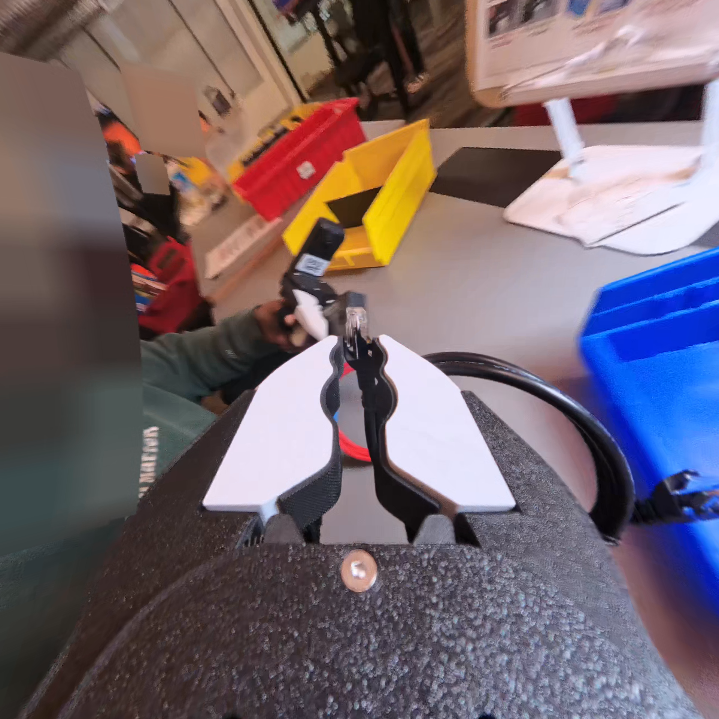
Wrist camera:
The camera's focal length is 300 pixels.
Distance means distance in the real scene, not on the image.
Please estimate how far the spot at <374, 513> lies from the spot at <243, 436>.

0.287 metres.

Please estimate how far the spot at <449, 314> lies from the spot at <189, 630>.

0.417 metres.

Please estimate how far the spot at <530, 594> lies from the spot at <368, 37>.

4.344 metres.

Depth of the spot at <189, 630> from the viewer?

0.043 metres.

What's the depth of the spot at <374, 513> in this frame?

0.322 metres.

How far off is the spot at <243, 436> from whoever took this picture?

0.079 metres.

